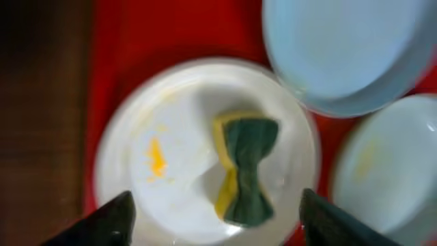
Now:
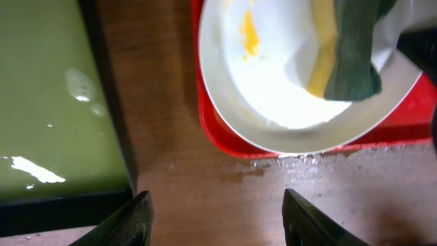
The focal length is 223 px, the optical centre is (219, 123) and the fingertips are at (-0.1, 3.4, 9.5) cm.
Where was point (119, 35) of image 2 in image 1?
[8, 140]
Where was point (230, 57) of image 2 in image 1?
[137, 177]
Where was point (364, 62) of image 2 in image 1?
[252, 194]
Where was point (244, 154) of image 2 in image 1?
out of view
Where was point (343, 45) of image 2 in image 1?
[240, 175]
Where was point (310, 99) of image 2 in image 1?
[214, 216]
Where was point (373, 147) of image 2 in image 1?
out of view
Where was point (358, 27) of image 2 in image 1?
[246, 165]
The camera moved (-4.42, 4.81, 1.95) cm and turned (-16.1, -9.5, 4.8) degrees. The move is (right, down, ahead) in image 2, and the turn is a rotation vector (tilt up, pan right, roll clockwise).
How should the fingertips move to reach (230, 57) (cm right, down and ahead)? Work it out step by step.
In image 1: (137, 177)
Lens distortion: small
Corrected for the turn = (137, 177) rotated by (16.1, 9.5, -4.8) degrees = (181, 117)
Shift in y = 117 - 57 = 60 px
Pixels from centre = 117 - 123 = -6 px
Depth = (focal length · move down - pixels from centre · move ahead) / shift = (223 · 4.81 - (-6) · 1.95) / 60 = (1072.63 - (-11.7)) / 60 = 1084.33 / 60 = 18.1 cm
Right of the camera = (x - centre x) · depth / focal length = (230 - 219) · 18.1 / 223 = 0.9 cm
Down from the camera = (y - centre y) · depth / focal length = (57 - 123) · 18.1 / 223 = -5.4 cm
Offset = (right, down, depth) - fingertips = (0.9, -5.4, 18.1) - (-0.1, 3.4, 9.5) = (1.0, -8.8, 8.6) cm
If I closed now, would that point be between the fingertips? no
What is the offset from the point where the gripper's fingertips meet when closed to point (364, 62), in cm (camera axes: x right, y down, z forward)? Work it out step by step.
In image 1: (252, 194)
Lens distortion: small
Corrected for the turn = (252, 194) rotated by (16.1, 9.5, -4.8) degrees = (292, 126)
Shift in x = 292 - 364 = -72 px
Pixels from centre = 292 - 219 = 73 px
Depth = (focal length · move right - pixels from centre · move ahead) / shift = (223 · (-4.42) - 73 · 1.95) / (-72) = (-985.66 - 142.35) / (-72) = -1128.01 / (-72) = 15.7 cm
Right of the camera ≈ 10.4 cm
Down from the camera ≈ -4.4 cm
Offset = (right, down, depth) - fingertips = (10.4, -4.4, 15.7) - (-0.1, 3.4, 9.5) = (10.5, -7.8, 6.2) cm
If I closed now, would that point be between the fingertips? no
